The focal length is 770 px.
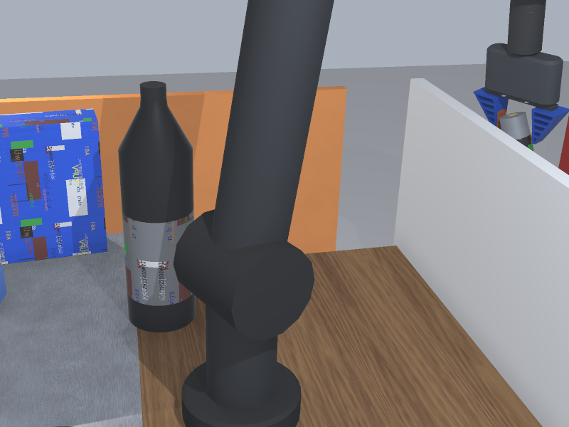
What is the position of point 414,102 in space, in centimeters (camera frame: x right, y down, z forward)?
(18.7, -16.1, 111.1)

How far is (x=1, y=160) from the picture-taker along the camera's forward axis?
1.060m

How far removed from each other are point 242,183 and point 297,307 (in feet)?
0.466

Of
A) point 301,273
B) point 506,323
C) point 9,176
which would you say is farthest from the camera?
point 9,176

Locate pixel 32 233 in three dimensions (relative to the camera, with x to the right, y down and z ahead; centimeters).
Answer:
(-36.6, 2.8, 111.8)

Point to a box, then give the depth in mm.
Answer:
[50, 186], 1098 mm

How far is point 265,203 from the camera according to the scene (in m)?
0.710

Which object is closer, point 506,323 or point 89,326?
point 506,323

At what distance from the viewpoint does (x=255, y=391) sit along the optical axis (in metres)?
0.791

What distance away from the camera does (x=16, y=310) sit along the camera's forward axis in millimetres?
1015

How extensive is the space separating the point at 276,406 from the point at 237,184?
25.0 cm

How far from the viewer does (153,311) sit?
0.966 meters

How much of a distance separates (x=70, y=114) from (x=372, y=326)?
1.700 ft

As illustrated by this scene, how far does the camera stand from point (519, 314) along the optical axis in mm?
871

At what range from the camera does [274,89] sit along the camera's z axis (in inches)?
26.57

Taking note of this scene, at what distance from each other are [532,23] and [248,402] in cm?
53.4

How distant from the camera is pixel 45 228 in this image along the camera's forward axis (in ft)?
3.679

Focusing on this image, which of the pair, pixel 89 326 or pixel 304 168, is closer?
pixel 89 326
